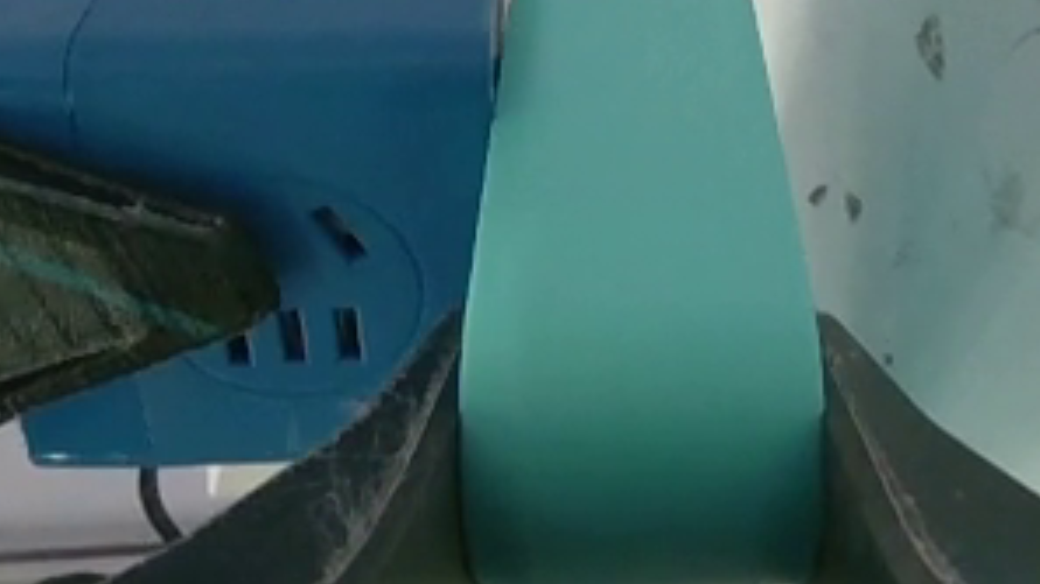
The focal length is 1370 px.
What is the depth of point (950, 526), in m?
0.087
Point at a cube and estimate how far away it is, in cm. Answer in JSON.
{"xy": [271, 113], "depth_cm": 14.2}
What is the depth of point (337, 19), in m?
0.145
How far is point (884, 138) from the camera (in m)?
0.228
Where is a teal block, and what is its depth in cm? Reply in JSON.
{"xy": [621, 215], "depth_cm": 12.8}
